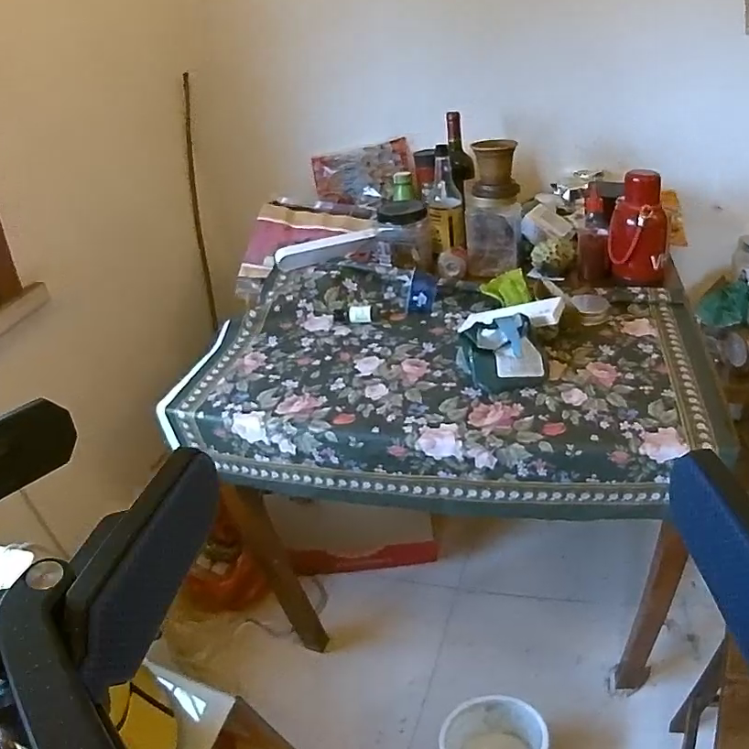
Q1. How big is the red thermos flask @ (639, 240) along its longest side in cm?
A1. 19

